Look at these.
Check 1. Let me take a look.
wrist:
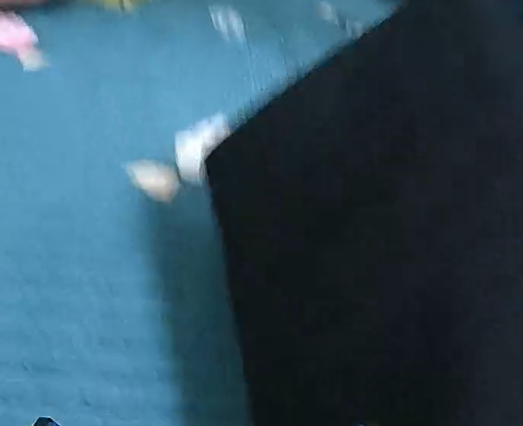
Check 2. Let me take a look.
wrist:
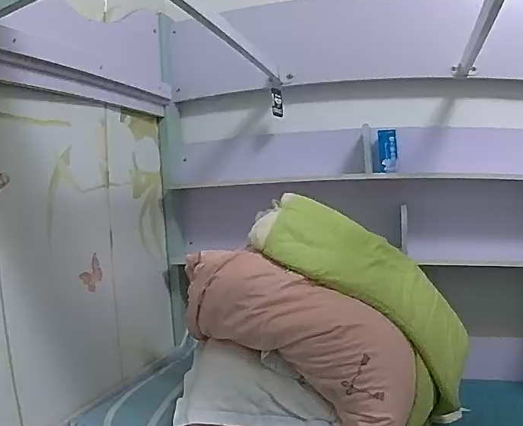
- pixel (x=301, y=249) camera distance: 980 millimeters
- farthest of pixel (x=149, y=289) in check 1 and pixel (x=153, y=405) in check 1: pixel (x=149, y=289) in check 1
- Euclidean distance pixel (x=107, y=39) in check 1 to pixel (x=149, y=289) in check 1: 301 millimeters
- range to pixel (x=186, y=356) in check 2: 1406 millimeters
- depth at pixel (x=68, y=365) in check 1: 216 millimeters
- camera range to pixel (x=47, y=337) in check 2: 923 millimeters
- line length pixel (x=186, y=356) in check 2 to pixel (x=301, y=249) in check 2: 649 millimeters
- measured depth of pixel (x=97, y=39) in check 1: 436 millimeters
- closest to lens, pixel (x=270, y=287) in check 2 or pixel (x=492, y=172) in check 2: pixel (x=270, y=287) in check 2
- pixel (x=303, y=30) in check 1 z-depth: 614 millimeters
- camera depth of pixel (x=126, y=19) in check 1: 485 millimeters
